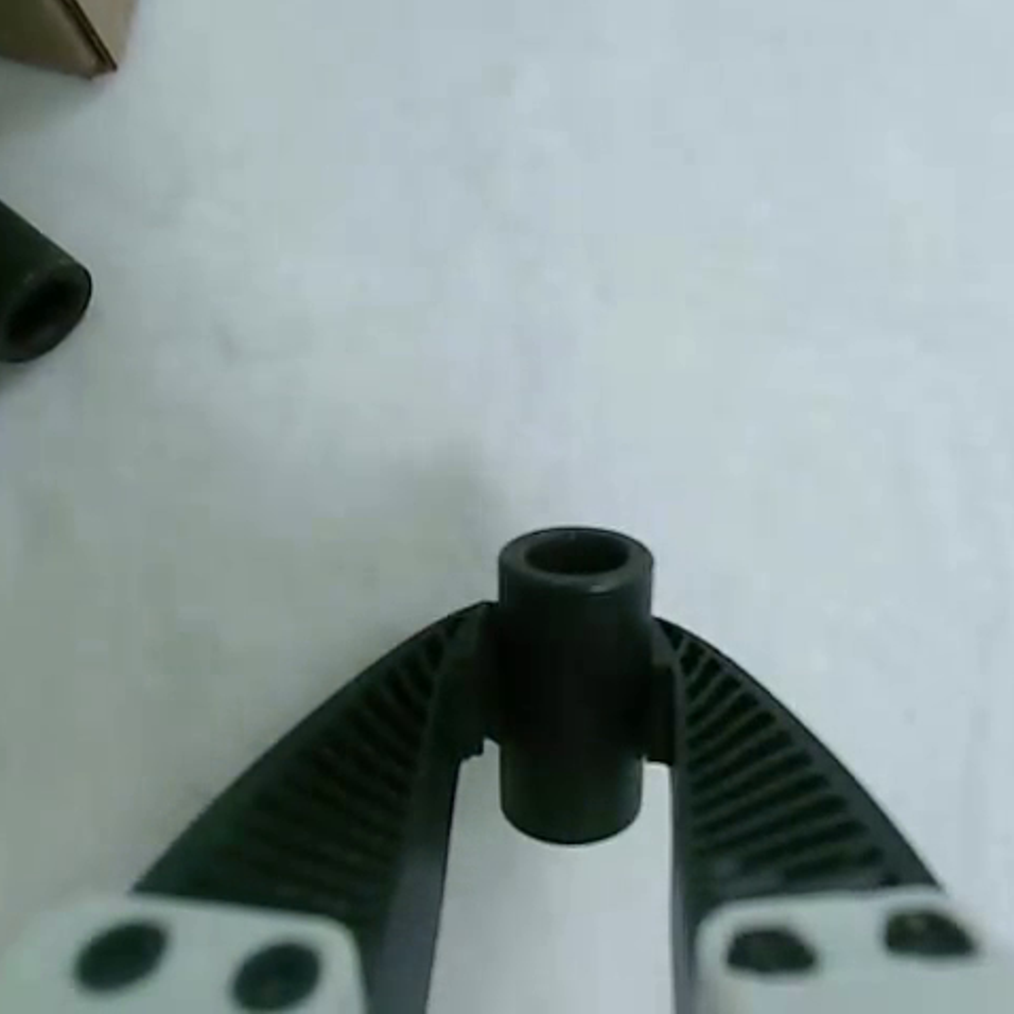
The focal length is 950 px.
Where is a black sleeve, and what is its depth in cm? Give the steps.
Pixel: (573, 612)
Opposite edges: (577, 843), (584, 529)
Size in pixels = √((584 - 577)² + (843 - 529)²) = 314 px
True size ≈ 4.0 cm
Distance from the camera = focal length × true size / size in pixels = 950 × 4.0 / 314 = 12.1 cm
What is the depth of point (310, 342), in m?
0.15
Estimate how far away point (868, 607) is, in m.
0.15
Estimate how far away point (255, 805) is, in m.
0.09
